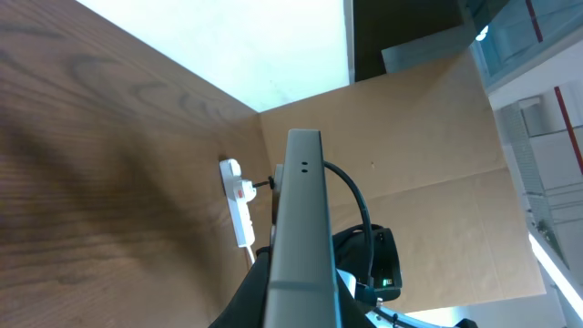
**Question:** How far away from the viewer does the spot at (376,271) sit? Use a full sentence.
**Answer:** The spot at (376,271) has a depth from the camera of 26.7 cm.

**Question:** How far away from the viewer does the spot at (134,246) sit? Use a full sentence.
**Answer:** The spot at (134,246) has a depth from the camera of 38.3 cm.

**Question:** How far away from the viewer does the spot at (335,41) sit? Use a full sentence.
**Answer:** The spot at (335,41) has a depth from the camera of 69.1 cm.

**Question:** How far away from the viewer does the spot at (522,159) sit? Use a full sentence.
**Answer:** The spot at (522,159) has a depth from the camera of 307.6 cm.

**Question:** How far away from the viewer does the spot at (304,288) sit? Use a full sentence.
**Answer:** The spot at (304,288) has a depth from the camera of 6.8 cm.

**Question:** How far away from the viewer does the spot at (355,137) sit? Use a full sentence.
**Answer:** The spot at (355,137) has a depth from the camera of 102.7 cm.

